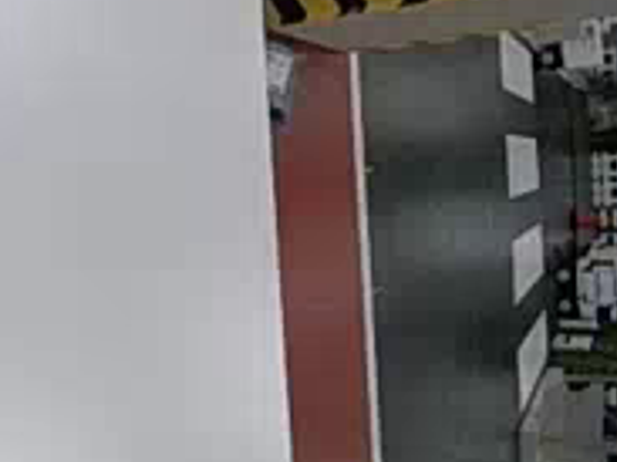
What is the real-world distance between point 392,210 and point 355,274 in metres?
0.584

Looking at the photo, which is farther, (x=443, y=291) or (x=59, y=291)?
(x=443, y=291)

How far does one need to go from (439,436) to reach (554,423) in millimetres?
4057

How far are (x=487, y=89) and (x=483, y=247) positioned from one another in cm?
130.0

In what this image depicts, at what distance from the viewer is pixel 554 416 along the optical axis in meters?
7.721

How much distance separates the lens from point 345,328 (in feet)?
9.565

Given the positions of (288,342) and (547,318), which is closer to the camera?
(288,342)

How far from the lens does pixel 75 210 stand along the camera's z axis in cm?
35.4

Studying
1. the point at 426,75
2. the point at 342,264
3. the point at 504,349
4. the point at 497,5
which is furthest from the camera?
the point at 504,349

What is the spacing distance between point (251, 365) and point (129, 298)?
139 millimetres

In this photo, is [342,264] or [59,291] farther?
[342,264]

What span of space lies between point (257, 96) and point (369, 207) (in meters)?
2.678

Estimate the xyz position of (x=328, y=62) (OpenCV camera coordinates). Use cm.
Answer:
(7.7, -66.0, 283.4)

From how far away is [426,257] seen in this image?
399.7 cm

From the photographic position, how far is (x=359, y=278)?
3079 millimetres

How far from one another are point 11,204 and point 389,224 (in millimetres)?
3151

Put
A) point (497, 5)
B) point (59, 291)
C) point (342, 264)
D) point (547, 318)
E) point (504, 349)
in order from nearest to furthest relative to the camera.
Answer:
point (59, 291)
point (497, 5)
point (342, 264)
point (504, 349)
point (547, 318)

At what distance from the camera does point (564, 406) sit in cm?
833.0

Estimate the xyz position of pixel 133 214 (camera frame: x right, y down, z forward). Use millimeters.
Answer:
(-96, -9, 393)

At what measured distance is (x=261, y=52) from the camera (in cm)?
52.7

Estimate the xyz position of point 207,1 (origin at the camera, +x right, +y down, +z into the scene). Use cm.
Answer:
(-6.6, -14.9, 46.4)

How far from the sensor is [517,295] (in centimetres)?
655.4

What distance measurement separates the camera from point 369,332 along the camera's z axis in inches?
124.47
